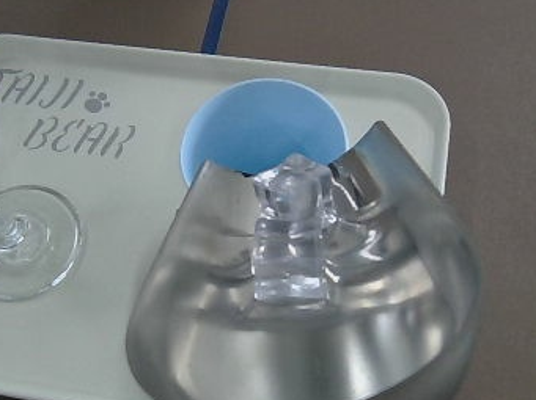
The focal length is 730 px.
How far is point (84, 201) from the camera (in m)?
0.426
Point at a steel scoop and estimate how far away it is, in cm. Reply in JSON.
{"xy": [294, 394], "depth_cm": 14.5}
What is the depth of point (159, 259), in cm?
18.4
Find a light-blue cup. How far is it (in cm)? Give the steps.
Location: (256, 123)
Edges: (184, 137), (338, 114)
Size in pixels = sqrt((338 - 184)^2 + (137 - 114)^2) = 156 px
Physical size ≈ 7.3 cm
Depth = focal length * physical size / size in pixels = 730 * 7.3 / 156 = 34.2 cm
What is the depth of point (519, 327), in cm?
37.6
